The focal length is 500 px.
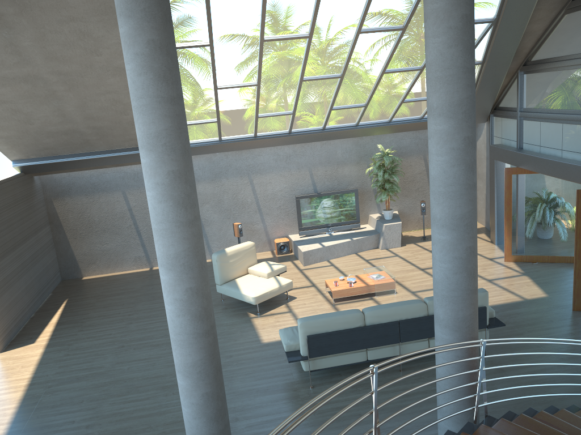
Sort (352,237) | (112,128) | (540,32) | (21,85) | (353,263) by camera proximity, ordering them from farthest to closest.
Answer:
(352,237) → (353,263) → (112,128) → (540,32) → (21,85)

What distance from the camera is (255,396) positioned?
21.6 ft

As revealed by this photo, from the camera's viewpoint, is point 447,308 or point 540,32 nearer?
point 447,308

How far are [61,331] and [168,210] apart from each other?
22.1 feet

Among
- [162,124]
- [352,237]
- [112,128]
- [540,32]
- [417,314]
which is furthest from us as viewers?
[352,237]

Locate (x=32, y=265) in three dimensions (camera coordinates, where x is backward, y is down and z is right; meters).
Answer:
(-10.48, 1.00, -5.37)

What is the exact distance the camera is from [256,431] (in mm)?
5856

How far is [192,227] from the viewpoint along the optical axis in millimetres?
3861

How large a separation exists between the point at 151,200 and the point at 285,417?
355 cm

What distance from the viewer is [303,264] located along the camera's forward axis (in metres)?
11.4

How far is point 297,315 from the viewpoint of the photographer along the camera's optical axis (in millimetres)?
8902

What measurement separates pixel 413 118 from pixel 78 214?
8126 millimetres

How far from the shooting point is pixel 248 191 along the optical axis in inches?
489

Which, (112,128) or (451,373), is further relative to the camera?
(112,128)

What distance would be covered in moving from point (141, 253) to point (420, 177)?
7319 mm

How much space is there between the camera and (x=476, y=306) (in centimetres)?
441

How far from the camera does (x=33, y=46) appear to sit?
23.1ft

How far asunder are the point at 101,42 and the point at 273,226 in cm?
656

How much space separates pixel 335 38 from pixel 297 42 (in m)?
0.61

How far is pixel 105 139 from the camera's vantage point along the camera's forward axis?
10072 millimetres

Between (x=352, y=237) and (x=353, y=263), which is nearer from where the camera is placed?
(x=353, y=263)

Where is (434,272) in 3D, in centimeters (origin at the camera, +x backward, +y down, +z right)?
(-444, 49, 127)

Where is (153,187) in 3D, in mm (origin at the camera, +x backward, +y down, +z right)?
(-3739, -221, -1018)
